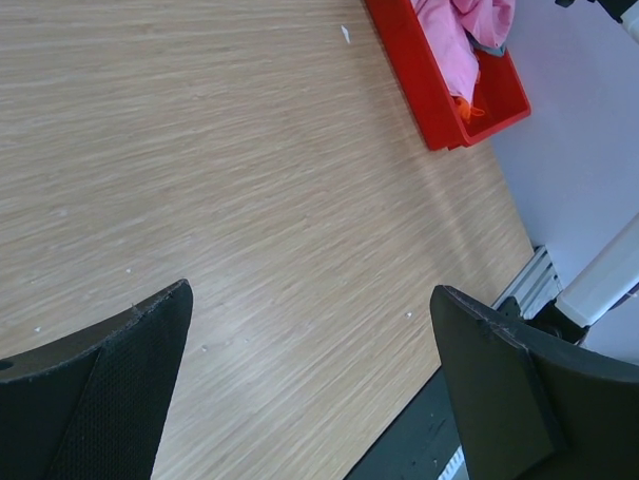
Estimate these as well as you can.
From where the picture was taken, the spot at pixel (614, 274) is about 20.7 in away.
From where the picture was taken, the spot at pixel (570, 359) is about 3.0 in away.
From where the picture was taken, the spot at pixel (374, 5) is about 26.1 in away.
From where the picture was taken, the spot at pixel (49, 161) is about 13.8 in away.
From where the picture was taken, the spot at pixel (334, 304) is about 20.1 in away.
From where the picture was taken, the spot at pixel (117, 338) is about 3.7 in away.
